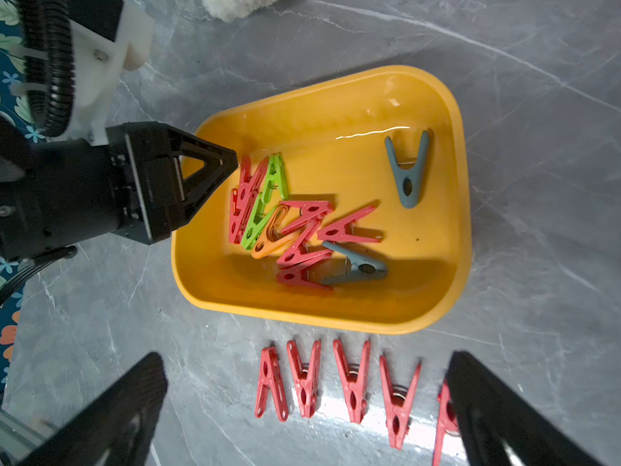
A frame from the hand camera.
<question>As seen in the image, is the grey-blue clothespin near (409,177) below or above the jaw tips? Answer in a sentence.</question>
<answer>In the image, the grey-blue clothespin near (409,177) is above the jaw tips.</answer>
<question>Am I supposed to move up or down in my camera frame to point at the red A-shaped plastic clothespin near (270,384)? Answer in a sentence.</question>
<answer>For pointing at the red A-shaped plastic clothespin near (270,384), the required shift in the wrist image is down.</answer>
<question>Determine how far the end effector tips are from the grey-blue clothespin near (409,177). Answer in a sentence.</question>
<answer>The straight-line distance between the gripper tips and the grey-blue clothespin near (409,177) is 175 mm.</answer>
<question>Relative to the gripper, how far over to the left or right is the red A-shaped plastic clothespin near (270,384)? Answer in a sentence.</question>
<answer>The sideways correction needed to align the end effector with the red A-shaped plastic clothespin near (270,384) is 24 mm left.</answer>
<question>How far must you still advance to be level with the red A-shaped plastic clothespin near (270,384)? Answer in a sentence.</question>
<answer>Only counting the approach direction, the red A-shaped plastic clothespin near (270,384) is forward of the fingertip plane by 101 mm.</answer>
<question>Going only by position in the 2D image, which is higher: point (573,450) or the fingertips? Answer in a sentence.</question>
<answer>In the 2D image, the fingertips appear higher than point (573,450).</answer>
